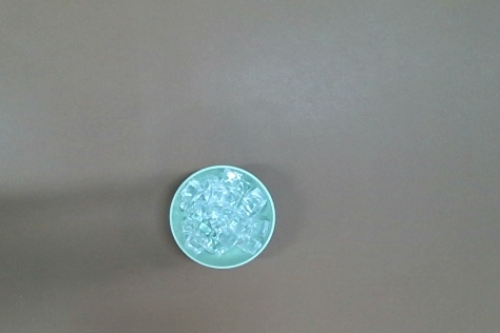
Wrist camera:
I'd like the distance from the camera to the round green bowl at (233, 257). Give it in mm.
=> I'd say 540 mm.
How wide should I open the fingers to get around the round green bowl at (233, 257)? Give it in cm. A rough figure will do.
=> It measures about 13 cm.
